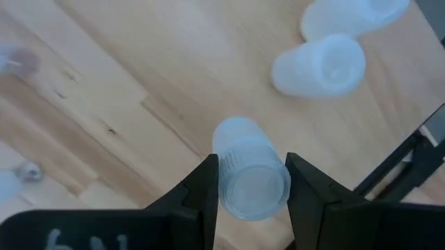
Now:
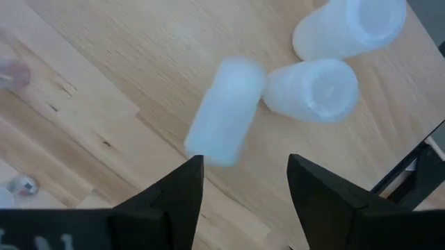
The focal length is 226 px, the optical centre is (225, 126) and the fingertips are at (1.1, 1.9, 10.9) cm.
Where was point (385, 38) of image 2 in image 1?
[391, 16]
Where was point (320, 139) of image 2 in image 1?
[325, 120]
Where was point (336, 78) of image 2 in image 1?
[345, 53]
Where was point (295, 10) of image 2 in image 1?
out of view
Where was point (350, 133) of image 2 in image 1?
[353, 115]
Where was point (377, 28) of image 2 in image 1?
[383, 7]
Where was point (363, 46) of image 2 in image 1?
[371, 24]
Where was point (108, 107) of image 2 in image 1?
[115, 94]
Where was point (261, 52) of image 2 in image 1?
[270, 36]
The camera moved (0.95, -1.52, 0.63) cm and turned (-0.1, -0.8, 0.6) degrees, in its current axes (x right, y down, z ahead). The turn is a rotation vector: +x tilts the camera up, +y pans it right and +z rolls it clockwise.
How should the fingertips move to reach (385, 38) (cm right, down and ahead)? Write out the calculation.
Same point in image 1: (391, 16)
Lens distortion: small
Without the rotation = (391, 16) rotated by (0.1, 0.8, -0.6) degrees = (395, 13)
Disparity in y = 13 - 38 = -25 px
Pixels from centre = 13 - 126 = -113 px
Depth = (focal length · move down - pixels from centre · move ahead) / disparity = (226 · (-1.52) - (-113) · 0.63) / (-25) = (-343.52 - (-71.19)) / (-25) = -272.33 / (-25) = 10.9 cm
Right of the camera = (x - centre x) · depth / focal length = (385 - 225) · 10.9 / 226 = 7.7 cm
Down from the camera = (y - centre y) · depth / focal length = (38 - 126) · 10.9 / 226 = -4.2 cm
Offset = (right, down, depth) - fingertips = (7.7, -4.2, 10.9) - (1.1, 1.9, 10.9) = (6.6, -6.1, 0.0) cm
Between the fingers? no
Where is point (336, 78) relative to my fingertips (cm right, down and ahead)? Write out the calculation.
Same point in image 1: (345, 53)
Lens distortion: small
Without the rotation = (345, 53) rotated by (0.1, 0.8, -0.6) degrees = (348, 51)
Disparity in y = 51 - 78 = -27 px
Pixels from centre = 51 - 126 = -75 px
Depth = (focal length · move down - pixels from centre · move ahead) / disparity = (226 · (-1.52) - (-75) · 0.63) / (-27) = (-343.52 - (-47.25)) / (-27) = -296.27 / (-27) = 11.0 cm
Right of the camera = (x - centre x) · depth / focal length = (336 - 225) · 11.0 / 226 = 5.4 cm
Down from the camera = (y - centre y) · depth / focal length = (78 - 126) · 11.0 / 226 = -2.3 cm
Offset = (right, down, depth) - fingertips = (5.4, -2.3, 11.0) - (1.1, 1.9, 10.9) = (4.3, -4.2, 0.1) cm
Between the fingers? no
